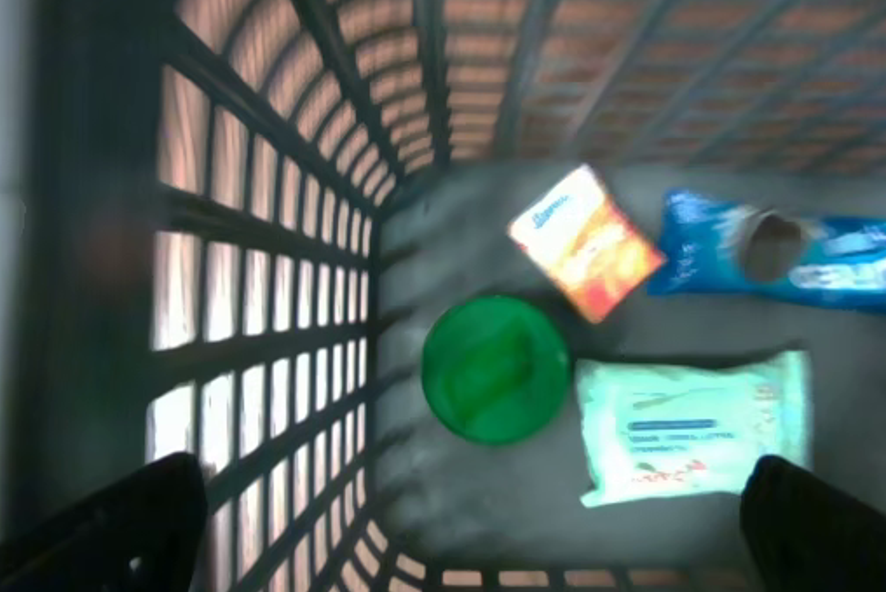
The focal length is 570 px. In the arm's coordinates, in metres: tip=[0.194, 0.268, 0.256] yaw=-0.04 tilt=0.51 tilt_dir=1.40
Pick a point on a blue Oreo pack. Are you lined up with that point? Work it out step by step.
Blue Oreo pack: pixel (878, 266)
Spot straight below the gripper: (440, 381)
Gap right in the image ≈ 0.254 m
Gap up in the image ≈ 0.059 m
Image right, in the arm's axes = (cos(yaw), sin(yaw)) = (cos(-0.04), sin(-0.04)) = (0.999, -0.040)
Image up, in the arm's axes = (-sin(yaw), cos(yaw)) = (0.040, 0.999)
Move = gap right · image right + gap up · image up = 0.254 · (0.999, -0.040) + 0.059 · (0.040, 0.999) = (0.256, 0.049) m
Target = tip + move = (0.194, 0.268) + (0.256, 0.049) = (0.450, 0.317) m
Length of the move = √(0.256² + 0.049²) = 0.261 m
Lined up (within 0.02 m)? 0.261 ≥ 0.02, so no
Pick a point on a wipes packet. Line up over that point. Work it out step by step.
Wipes packet: pixel (681, 423)
Spot straight below the gripper: (440, 381)
Gap right in the image ≈ 0.136 m
Gap up in the image ≈ -0.031 m
Image right, in the arm's axes = (cos(yaw), sin(yaw)) = (cos(-0.04), sin(-0.04)) = (0.999, -0.040)
Image up, in the arm's axes = (-sin(yaw), cos(yaw)) = (0.040, 0.999)
Move = gap right · image right + gap up · image up = 0.136 · (0.999, -0.040) + (-0.031) · (0.040, 0.999) = (0.135, -0.036) m
Target = tip + move = (0.194, 0.268) + (0.135, -0.036) = (0.329, 0.232) m
Length of the move = √(0.135² + (-0.036)²) = 0.140 m
Lined up to begin with (within 0.02 m)? 0.140 ≥ 0.02, so no
